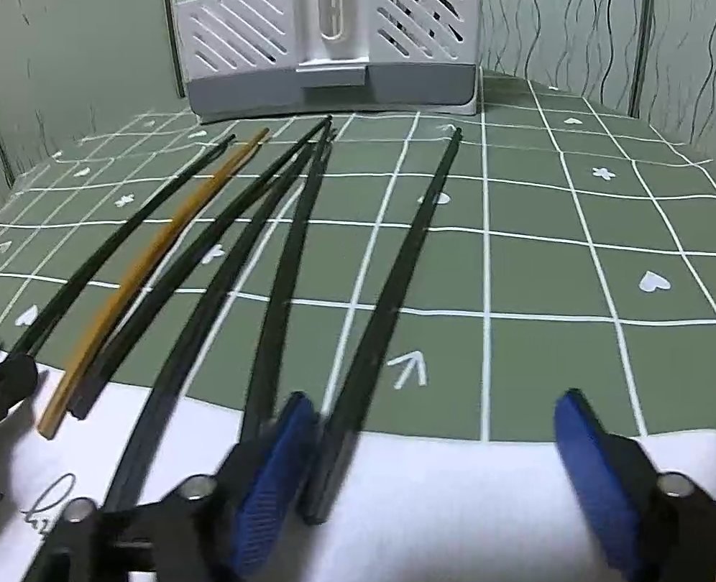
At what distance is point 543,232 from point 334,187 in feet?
0.357

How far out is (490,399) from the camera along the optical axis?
0.126 m

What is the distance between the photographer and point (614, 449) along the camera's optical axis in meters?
0.081

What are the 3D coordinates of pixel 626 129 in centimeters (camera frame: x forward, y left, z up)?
(28.3, -20.5, 12.9)

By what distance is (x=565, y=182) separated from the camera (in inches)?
8.58

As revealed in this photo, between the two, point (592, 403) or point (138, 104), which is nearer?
point (592, 403)

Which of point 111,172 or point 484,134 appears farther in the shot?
point 111,172

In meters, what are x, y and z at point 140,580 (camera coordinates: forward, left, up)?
(0.088, 0.061, -0.075)

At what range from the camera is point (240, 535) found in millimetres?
71

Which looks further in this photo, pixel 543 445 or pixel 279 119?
pixel 279 119

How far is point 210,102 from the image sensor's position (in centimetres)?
33.2

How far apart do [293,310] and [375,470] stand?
0.232 feet

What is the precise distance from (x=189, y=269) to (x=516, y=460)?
152 mm

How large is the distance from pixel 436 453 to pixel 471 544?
2.9 centimetres

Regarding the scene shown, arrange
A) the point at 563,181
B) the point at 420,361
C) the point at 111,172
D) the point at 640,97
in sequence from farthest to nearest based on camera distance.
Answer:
the point at 640,97 > the point at 111,172 > the point at 563,181 > the point at 420,361

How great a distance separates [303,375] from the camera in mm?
141

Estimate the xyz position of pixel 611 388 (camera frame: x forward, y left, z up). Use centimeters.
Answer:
(11.9, -7.8, -3.1)

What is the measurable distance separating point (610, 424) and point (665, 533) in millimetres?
58

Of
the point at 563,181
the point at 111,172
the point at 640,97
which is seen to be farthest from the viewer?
the point at 640,97

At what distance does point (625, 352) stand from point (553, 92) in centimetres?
32.8

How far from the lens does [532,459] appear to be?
0.352 feet

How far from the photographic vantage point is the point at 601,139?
0.267 meters

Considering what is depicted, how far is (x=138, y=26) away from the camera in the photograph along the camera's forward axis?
0.714 m
